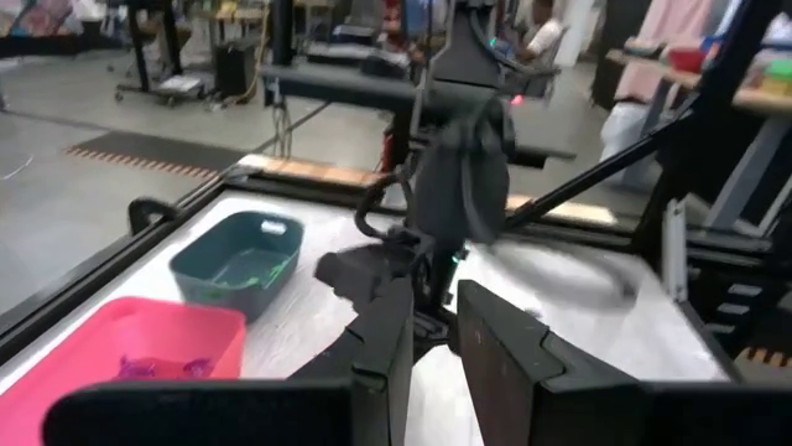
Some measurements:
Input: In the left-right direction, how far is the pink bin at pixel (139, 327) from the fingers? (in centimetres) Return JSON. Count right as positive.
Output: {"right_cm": -25.1}
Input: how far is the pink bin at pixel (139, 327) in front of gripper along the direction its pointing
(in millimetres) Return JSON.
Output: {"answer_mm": 215}
